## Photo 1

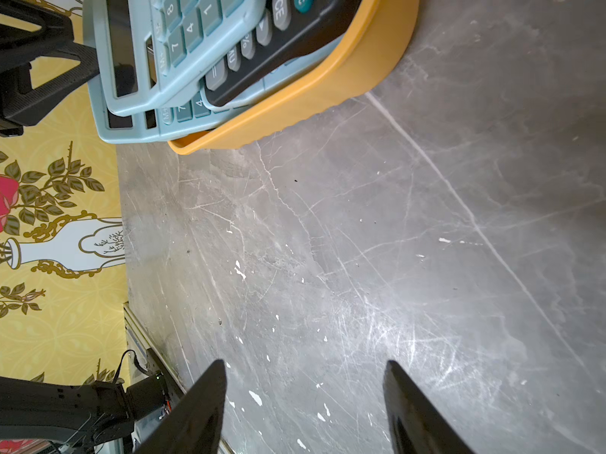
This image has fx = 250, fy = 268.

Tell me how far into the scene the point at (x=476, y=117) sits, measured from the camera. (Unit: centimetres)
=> 14.5
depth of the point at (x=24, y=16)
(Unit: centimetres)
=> 17.0
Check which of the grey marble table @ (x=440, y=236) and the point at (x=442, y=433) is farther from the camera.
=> grey marble table @ (x=440, y=236)
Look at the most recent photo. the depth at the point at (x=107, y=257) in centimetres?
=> 68.8
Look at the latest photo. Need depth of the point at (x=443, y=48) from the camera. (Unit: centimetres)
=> 15.2
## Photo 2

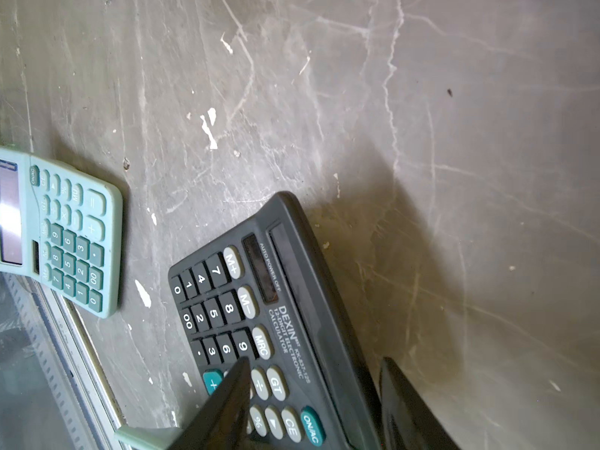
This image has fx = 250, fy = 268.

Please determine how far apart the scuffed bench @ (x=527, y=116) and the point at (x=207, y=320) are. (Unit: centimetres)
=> 19.0
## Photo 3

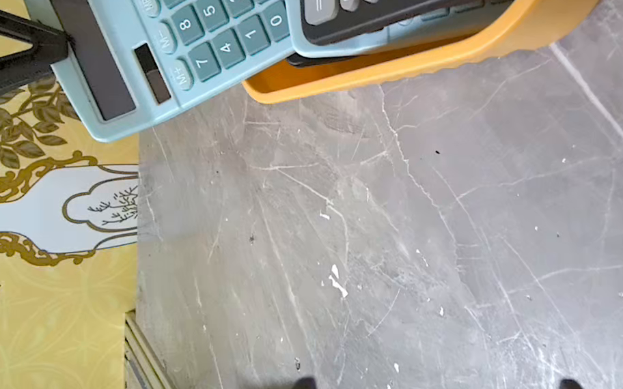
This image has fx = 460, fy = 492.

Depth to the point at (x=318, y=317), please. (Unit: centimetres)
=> 38.7
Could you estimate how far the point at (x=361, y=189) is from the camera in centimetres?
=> 32.7
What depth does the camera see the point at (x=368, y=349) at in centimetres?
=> 33.4
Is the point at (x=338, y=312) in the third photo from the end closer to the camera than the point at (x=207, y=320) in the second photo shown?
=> no
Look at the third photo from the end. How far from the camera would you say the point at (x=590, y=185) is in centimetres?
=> 11.9
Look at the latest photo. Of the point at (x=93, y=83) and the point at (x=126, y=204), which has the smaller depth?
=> point at (x=93, y=83)
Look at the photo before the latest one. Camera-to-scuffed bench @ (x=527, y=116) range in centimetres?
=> 9.7
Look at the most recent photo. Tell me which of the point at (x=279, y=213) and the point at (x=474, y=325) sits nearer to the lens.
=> point at (x=474, y=325)
